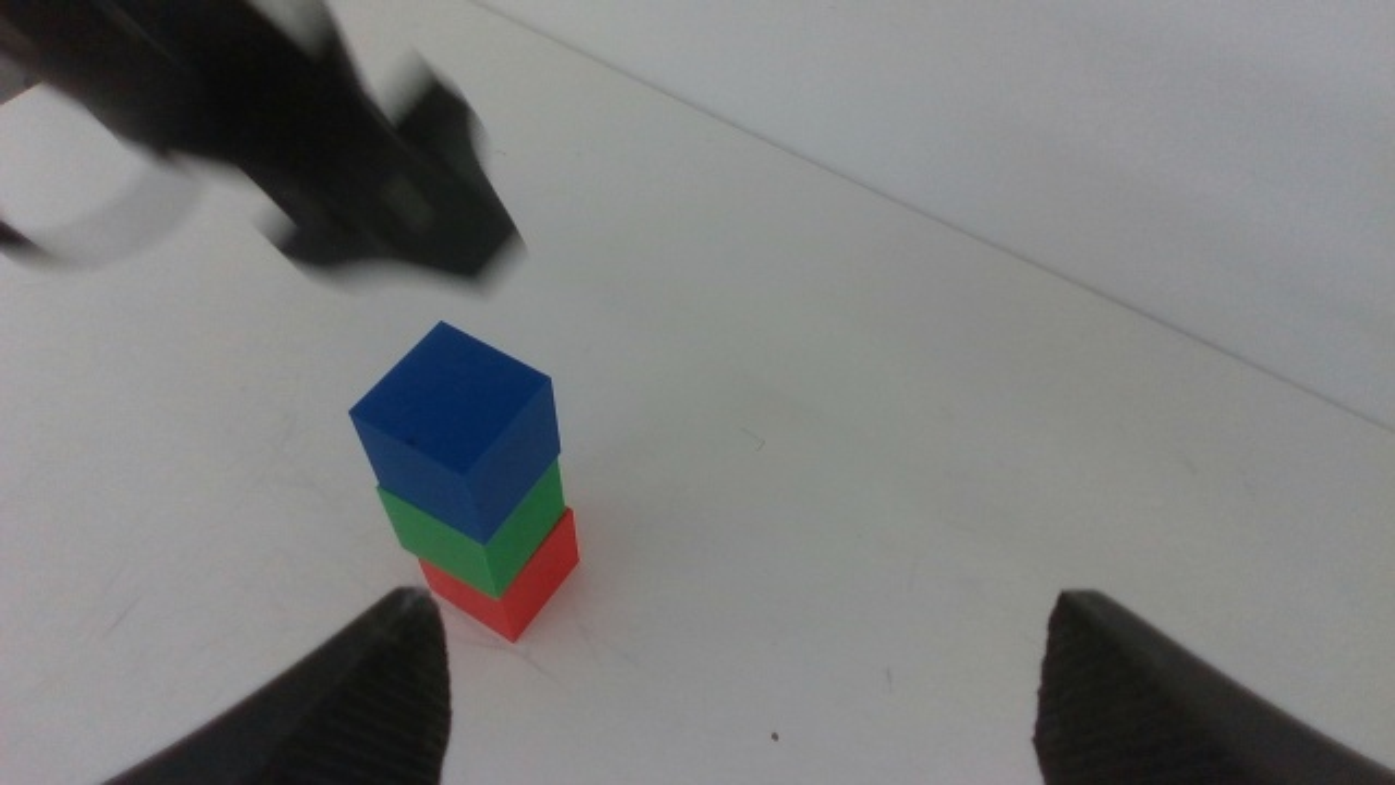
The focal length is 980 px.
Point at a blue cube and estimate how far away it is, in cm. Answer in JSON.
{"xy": [458, 413], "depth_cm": 35.0}
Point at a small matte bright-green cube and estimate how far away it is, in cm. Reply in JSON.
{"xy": [482, 563], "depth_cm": 38.8}
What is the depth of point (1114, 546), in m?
0.497
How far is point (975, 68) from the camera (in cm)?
54.5
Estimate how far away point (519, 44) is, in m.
0.721
